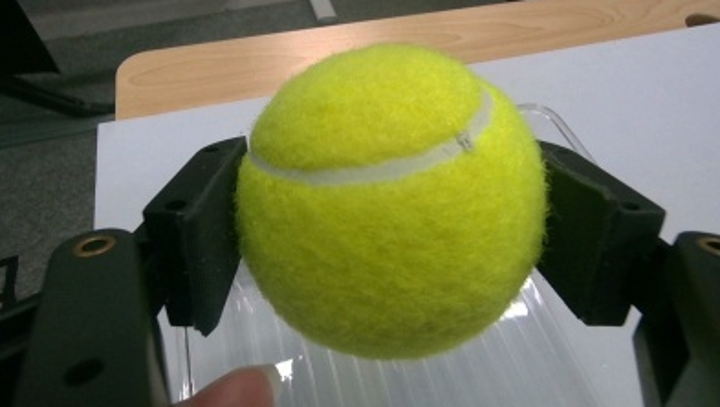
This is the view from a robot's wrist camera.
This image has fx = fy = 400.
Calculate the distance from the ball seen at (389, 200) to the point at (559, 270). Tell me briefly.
approx 0.050 m
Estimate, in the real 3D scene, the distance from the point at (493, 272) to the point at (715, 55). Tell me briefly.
Somewhere around 0.399 m.
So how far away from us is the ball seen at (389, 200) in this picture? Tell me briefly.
0.070 m or so.
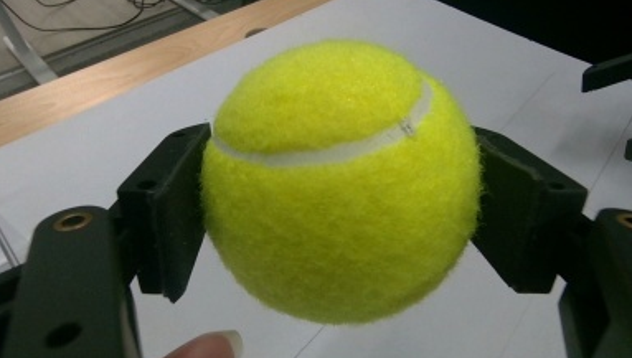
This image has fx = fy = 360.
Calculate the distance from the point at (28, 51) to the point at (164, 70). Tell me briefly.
approx 1.549 m
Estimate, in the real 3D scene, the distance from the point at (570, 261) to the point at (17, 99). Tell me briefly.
Somewhere around 0.487 m.
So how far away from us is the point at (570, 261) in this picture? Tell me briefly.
0.078 m or so.
